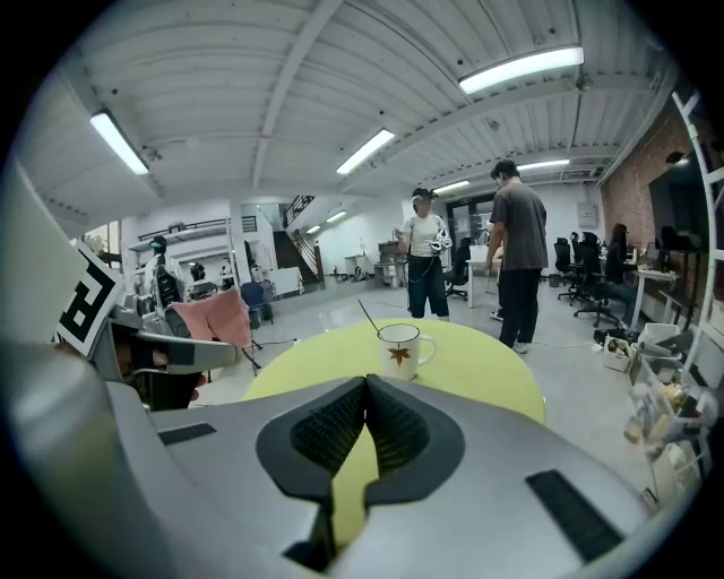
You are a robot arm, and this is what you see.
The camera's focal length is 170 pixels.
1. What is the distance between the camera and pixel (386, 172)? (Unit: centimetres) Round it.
401 centimetres
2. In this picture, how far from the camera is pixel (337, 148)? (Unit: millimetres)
2705 millimetres
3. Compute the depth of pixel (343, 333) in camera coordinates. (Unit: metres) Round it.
0.61 metres
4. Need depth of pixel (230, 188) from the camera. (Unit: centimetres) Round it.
286 centimetres
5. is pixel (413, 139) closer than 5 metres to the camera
yes
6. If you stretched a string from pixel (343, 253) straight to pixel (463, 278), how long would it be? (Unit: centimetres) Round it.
499 centimetres
